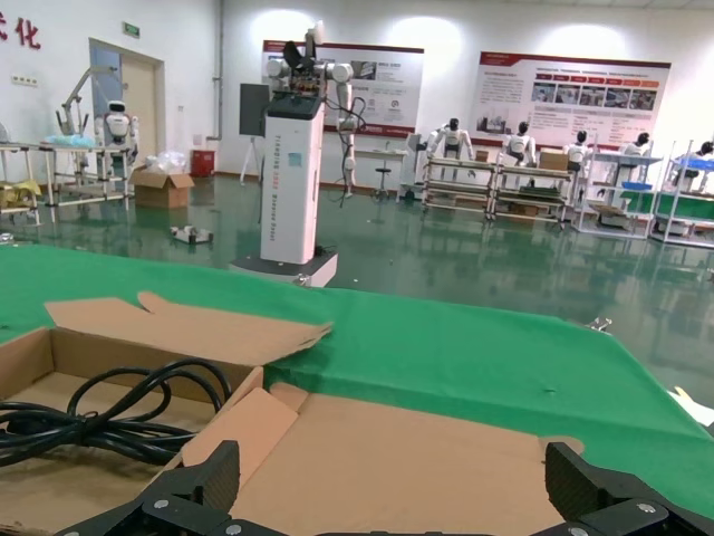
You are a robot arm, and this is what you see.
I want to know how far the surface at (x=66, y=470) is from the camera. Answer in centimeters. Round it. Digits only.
35

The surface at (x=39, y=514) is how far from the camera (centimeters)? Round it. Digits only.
31

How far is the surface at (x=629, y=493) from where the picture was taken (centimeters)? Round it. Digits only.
12

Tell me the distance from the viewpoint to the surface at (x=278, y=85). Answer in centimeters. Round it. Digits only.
262

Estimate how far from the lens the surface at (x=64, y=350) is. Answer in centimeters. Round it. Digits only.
47

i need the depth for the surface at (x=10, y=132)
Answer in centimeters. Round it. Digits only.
463

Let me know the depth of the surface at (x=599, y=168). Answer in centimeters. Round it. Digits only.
583

